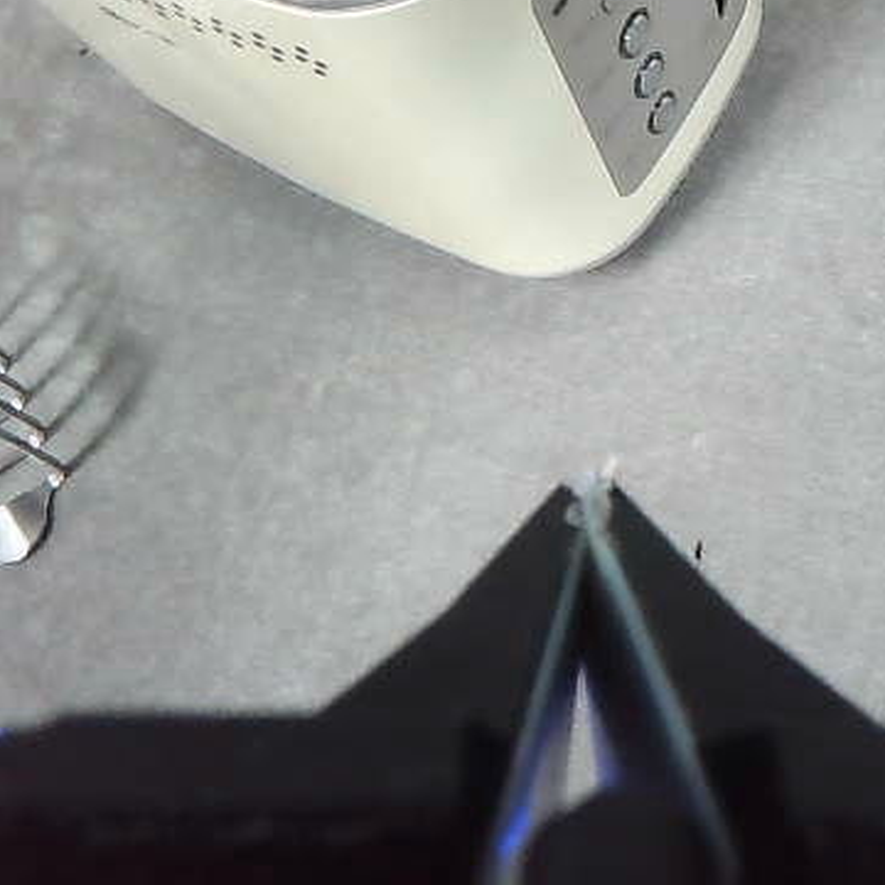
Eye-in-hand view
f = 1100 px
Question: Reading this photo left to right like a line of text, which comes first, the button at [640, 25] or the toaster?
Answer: the toaster

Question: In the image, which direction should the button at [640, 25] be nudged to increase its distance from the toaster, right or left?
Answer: right

